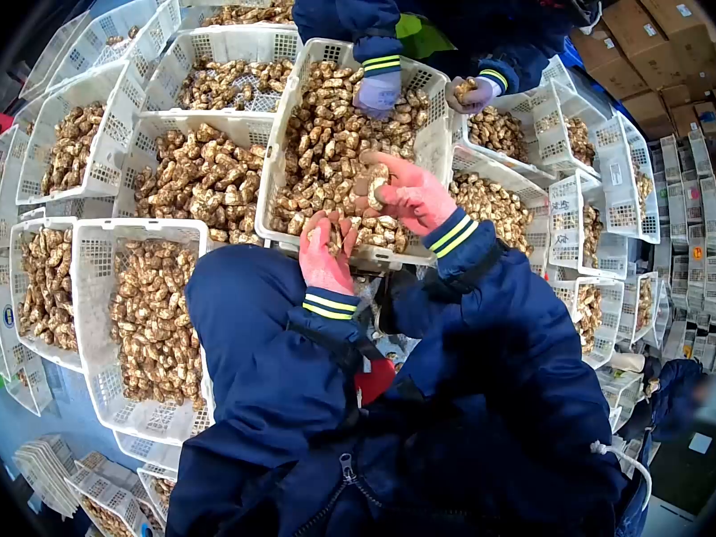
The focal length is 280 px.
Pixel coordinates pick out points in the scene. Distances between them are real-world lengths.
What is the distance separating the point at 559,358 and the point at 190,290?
47.4cm

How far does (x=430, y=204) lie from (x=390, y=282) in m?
0.511

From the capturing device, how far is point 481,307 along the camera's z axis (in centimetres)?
31.9

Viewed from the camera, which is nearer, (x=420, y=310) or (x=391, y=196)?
(x=391, y=196)

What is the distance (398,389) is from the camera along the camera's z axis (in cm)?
44.7

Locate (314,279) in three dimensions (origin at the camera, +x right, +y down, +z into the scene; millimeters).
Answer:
(-55, 14, 346)

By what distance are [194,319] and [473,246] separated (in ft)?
1.208

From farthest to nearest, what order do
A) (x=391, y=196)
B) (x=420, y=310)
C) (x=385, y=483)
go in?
(x=420, y=310) > (x=391, y=196) > (x=385, y=483)

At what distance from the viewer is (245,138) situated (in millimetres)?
661

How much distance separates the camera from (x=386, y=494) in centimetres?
14.7

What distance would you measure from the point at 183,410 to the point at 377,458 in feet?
1.820

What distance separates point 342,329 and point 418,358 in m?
0.247

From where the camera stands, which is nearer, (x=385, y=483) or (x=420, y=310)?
(x=385, y=483)

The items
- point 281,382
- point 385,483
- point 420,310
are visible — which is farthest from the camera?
point 420,310

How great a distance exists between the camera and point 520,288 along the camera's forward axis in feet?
0.945

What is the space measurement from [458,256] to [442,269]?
0.038 m

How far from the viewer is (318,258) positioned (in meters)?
0.349

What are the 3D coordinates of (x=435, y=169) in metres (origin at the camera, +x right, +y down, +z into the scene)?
(0.170, -0.220, 0.570)

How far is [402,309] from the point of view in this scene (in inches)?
26.11

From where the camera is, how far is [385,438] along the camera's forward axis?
0.736ft

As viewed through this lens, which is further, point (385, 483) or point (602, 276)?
point (602, 276)

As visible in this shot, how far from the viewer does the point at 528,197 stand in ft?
2.838

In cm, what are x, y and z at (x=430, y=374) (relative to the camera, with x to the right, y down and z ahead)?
(12.7, 19.0, 45.2)
